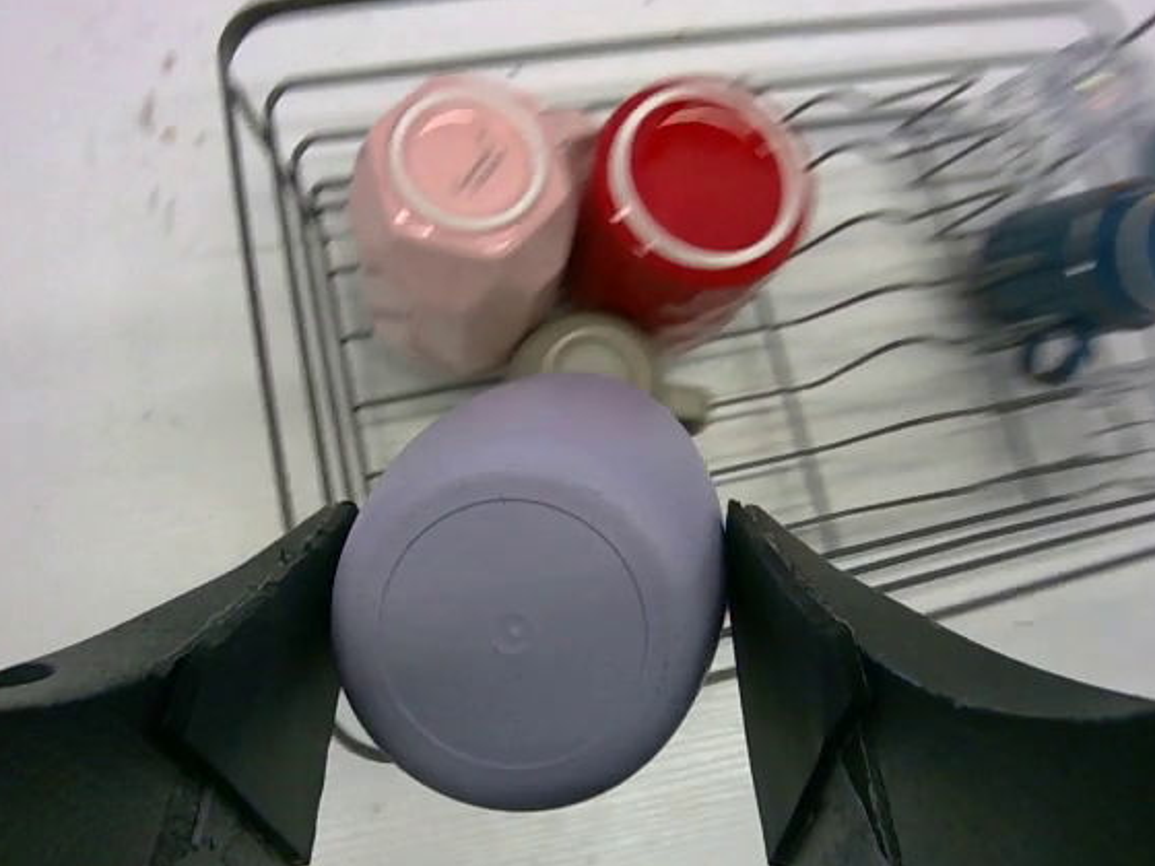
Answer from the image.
Which side of centre would the blurred dark blue cup at (x=1087, y=269) appear on in a copy of this photo wrongly mirrored left-to-right twice, right or left?
(A) right
(B) left
A
Trimming a strip off just one side edge, which side, right or left, would you crop to cut out the blurred dark blue cup at (x=1087, y=269) but keep the lavender tumbler at (x=526, y=619)?
(A) right
(B) left
A
With y pointing up, when moving the mouse from the lavender tumbler at (x=526, y=619) to the small olive-beige cup at (x=590, y=351), is the vertical offset negative or positive?
(A) positive
(B) negative
A
A vertical line sweeps across the photo from left to right. Which does it reach last, the lavender tumbler at (x=526, y=619) or the shiny red mug at (x=700, y=190)?
(A) the lavender tumbler
(B) the shiny red mug
B
Suppose the photo is turned upside down. Does the small olive-beige cup at (x=590, y=351) end up nearer the top than the shiny red mug at (x=700, y=190)?
(A) yes
(B) no
A
